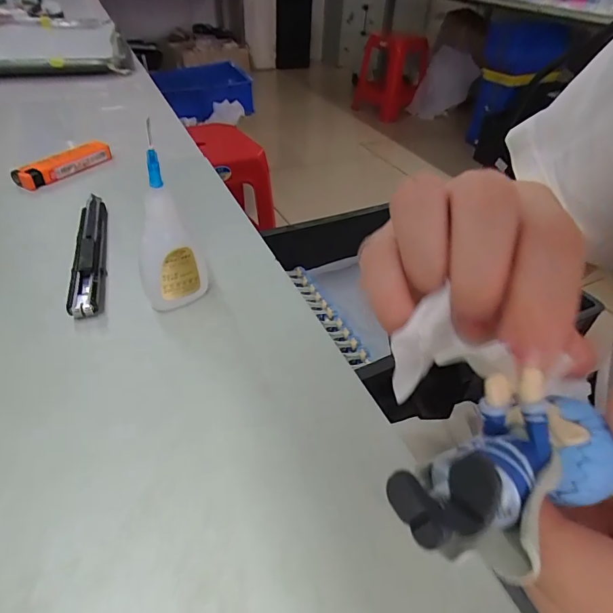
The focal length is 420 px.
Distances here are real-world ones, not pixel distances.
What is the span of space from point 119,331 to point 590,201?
28.1 centimetres

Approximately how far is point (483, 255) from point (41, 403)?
0.189 meters

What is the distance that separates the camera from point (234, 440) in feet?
0.585

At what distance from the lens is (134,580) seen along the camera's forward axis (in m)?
0.138

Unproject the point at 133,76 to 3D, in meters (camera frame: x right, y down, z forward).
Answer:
(-0.227, -0.302, 0.556)

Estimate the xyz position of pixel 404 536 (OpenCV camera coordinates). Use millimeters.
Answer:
(35, 82, 151)

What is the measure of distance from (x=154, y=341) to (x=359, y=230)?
770mm

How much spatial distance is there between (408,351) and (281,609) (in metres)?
0.092

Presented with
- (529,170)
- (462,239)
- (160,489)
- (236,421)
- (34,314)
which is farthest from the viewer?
(529,170)

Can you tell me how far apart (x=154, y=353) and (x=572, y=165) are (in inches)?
10.56

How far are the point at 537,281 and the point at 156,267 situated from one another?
0.586 feet

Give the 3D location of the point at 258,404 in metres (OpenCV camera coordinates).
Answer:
(-0.022, 0.045, 0.195)

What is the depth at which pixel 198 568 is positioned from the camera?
14.2cm

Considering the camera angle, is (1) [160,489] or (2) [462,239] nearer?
(2) [462,239]

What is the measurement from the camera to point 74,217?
29.6 cm

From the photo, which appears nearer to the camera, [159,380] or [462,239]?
[462,239]

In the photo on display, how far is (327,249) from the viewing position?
0.924 metres

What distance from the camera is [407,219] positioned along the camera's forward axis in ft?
0.417

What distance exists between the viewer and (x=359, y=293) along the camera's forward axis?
0.855 metres

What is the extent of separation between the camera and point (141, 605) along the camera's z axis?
0.134m

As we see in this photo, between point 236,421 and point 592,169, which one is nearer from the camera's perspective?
point 236,421

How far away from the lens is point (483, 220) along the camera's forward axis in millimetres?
120

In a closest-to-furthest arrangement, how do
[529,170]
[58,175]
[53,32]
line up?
[529,170] < [58,175] < [53,32]
